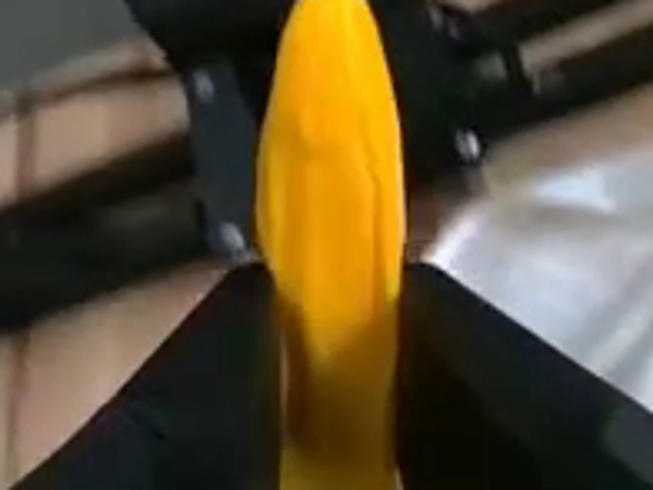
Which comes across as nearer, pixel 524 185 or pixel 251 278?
pixel 251 278

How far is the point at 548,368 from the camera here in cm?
8.3

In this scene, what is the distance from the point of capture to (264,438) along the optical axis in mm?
79

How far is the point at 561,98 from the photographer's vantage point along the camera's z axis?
458 millimetres

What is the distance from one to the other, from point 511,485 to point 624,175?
0.37m

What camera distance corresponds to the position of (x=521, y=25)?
48.9 centimetres

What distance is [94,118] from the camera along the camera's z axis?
0.58 metres

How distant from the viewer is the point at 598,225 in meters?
0.42

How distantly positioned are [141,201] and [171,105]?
0.08 meters

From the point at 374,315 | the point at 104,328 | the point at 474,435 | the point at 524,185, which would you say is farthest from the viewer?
the point at 104,328

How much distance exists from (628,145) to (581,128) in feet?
0.07

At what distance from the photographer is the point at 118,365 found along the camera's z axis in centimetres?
46.9

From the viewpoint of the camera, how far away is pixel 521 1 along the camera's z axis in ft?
1.63

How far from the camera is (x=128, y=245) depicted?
48.6cm

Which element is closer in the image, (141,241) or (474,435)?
(474,435)

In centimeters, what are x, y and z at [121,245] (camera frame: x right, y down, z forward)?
(-9.3, -0.1, 48.7)

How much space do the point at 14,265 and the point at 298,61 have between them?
398 mm

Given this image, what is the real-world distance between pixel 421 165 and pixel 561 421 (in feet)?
1.26

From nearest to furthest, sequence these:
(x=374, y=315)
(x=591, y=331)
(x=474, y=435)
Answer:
1. (x=474, y=435)
2. (x=374, y=315)
3. (x=591, y=331)

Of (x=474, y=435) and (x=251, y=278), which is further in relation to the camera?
(x=251, y=278)

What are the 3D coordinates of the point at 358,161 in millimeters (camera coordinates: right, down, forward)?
(3, -8, 98)

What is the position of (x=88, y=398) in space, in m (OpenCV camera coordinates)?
(-0.102, 0.065, 0.463)
